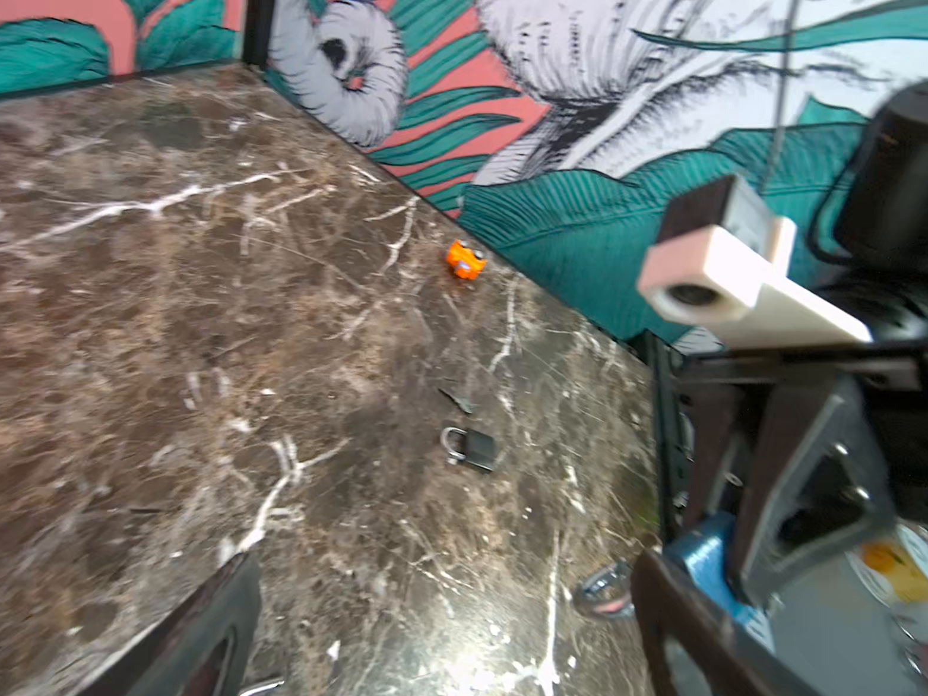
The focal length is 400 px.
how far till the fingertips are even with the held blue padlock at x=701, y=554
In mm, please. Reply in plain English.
The approach-axis offset between the TCP and the held blue padlock at x=701, y=554 is 37 mm.
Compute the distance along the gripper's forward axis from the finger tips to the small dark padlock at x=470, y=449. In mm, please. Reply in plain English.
The forward offset of the small dark padlock at x=470, y=449 from the gripper's fingertips along the gripper's axis is 206 mm.
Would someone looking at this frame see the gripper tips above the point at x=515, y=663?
Yes.
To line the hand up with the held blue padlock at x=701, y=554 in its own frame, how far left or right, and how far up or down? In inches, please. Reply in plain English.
The in-plane displacement from the gripper axis to the held blue padlock at x=701, y=554 amounts to 4 in right and 2 in down.
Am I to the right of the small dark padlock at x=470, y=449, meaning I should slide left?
no
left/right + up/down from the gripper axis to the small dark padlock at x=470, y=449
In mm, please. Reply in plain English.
Aligning the claw with the small dark padlock at x=470, y=449 in the gripper's frame takes 28 mm right and 141 mm down.
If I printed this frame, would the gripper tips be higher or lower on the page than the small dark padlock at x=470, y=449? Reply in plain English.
The gripper tips are lower in the frame.
